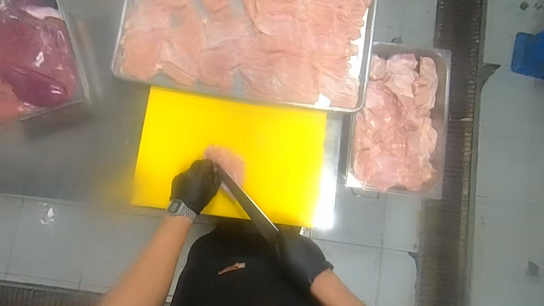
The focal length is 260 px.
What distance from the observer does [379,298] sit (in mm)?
1385

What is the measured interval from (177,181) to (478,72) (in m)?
1.771

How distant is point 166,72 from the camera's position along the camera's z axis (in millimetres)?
670

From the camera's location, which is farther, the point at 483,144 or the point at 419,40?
the point at 483,144

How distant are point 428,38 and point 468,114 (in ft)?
1.685

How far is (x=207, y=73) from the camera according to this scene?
672 millimetres

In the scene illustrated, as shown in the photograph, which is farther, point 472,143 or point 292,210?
point 472,143

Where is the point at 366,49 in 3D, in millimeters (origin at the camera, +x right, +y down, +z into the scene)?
(245, -268, 664)

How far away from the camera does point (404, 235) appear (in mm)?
1438

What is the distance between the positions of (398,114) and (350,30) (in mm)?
358

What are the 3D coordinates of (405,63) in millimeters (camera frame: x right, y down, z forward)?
(484, -324, 926)

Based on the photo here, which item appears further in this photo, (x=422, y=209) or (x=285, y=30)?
(x=422, y=209)

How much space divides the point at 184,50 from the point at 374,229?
51.11 inches

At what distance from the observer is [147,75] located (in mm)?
663

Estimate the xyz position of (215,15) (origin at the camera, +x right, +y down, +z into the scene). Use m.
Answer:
(-0.153, -0.371, 0.686)

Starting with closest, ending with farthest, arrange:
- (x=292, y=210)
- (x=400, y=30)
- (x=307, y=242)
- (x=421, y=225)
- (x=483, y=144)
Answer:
(x=307, y=242)
(x=292, y=210)
(x=421, y=225)
(x=400, y=30)
(x=483, y=144)

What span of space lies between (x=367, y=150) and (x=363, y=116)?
0.120m

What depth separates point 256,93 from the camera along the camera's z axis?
0.669m

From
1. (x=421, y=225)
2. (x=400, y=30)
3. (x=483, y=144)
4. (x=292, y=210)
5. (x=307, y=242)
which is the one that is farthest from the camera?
(x=483, y=144)

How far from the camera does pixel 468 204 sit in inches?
57.32

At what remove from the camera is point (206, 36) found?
682 millimetres

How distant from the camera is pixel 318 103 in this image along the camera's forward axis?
2.199 ft

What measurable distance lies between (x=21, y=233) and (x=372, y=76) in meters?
1.947
